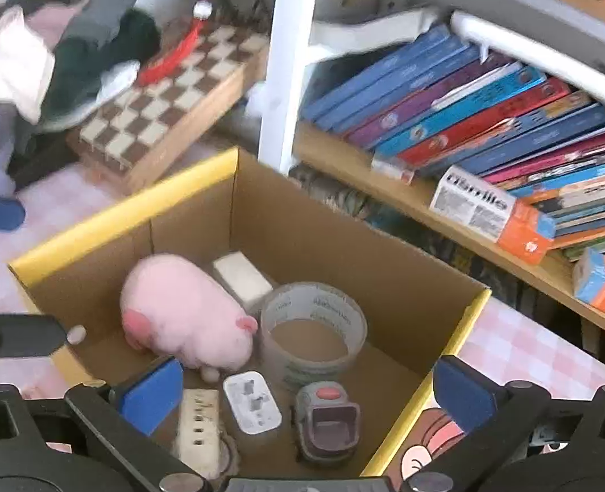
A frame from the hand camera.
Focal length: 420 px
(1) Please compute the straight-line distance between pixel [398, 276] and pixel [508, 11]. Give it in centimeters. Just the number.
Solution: 46
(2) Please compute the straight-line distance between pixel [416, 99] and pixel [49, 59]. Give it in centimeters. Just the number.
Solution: 48
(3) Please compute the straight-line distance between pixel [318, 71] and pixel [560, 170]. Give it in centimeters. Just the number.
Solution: 32
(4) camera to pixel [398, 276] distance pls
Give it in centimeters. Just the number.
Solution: 31
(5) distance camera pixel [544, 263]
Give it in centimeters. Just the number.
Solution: 43
